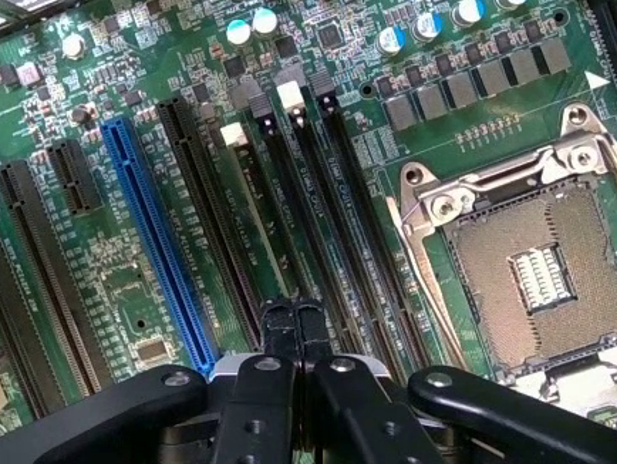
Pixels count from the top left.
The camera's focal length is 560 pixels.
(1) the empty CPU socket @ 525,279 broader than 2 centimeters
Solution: Yep
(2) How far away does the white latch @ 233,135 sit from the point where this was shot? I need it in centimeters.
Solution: 17.0
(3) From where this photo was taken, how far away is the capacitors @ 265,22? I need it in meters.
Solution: 0.179
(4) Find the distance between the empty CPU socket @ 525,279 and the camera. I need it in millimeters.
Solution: 186
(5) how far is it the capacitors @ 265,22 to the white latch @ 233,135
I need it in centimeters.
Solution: 3.9
